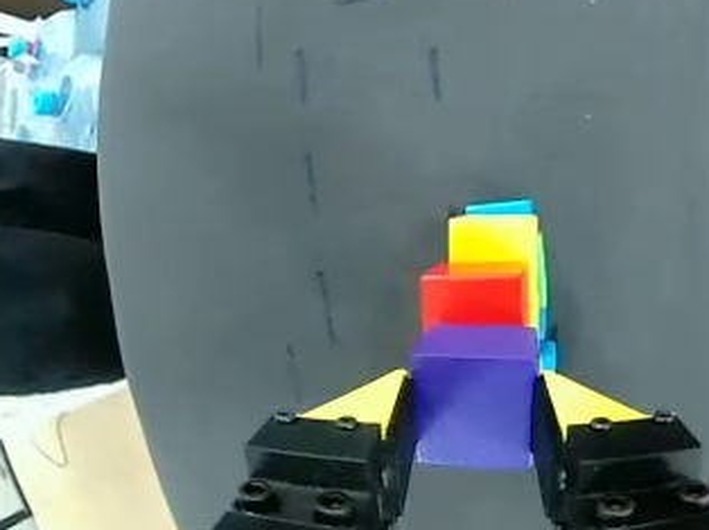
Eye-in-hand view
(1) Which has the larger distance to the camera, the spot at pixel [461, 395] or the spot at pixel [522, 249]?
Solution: spot at pixel [522, 249]
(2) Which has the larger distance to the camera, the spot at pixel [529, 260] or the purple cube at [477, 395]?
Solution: spot at pixel [529, 260]
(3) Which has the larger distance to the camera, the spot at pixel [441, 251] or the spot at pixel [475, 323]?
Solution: spot at pixel [441, 251]
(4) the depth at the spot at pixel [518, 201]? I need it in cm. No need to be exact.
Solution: 23
